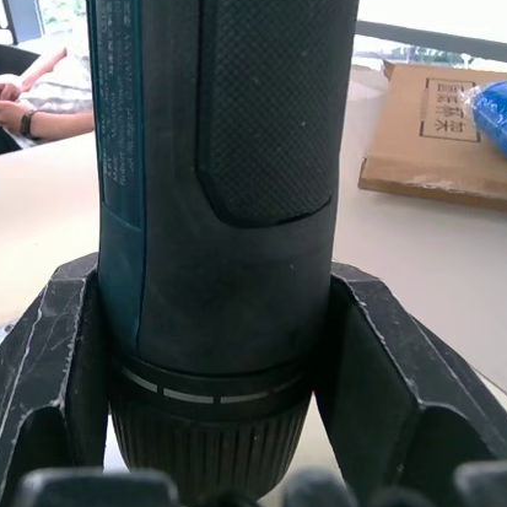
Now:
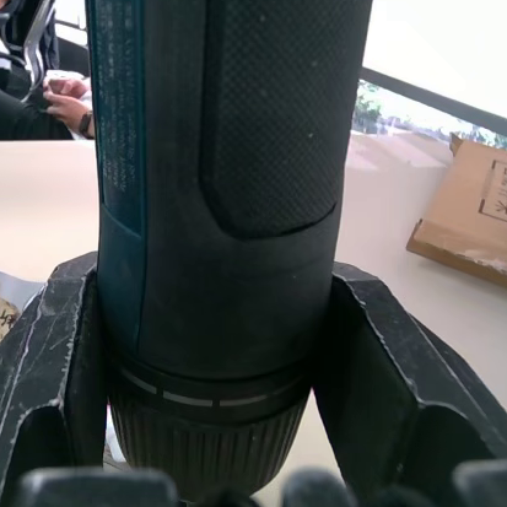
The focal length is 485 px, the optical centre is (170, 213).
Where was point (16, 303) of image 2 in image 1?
out of view
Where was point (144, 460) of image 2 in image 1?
on the gripper
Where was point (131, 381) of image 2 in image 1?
on the gripper
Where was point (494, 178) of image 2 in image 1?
[429, 97]
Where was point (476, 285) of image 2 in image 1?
[430, 209]
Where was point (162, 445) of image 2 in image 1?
on the gripper
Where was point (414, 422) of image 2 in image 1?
on the gripper
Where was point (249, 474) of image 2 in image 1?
on the gripper
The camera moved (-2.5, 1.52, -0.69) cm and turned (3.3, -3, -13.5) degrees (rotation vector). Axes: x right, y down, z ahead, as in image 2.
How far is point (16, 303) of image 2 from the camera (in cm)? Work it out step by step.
Match in image 1: out of view, so can't triangulate
Depth by eye ≈ 24.8 cm
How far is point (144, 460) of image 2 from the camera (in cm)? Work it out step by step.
Match in image 1: it moves with the camera, so can't triangulate
Depth by eye ≈ 8.3 cm
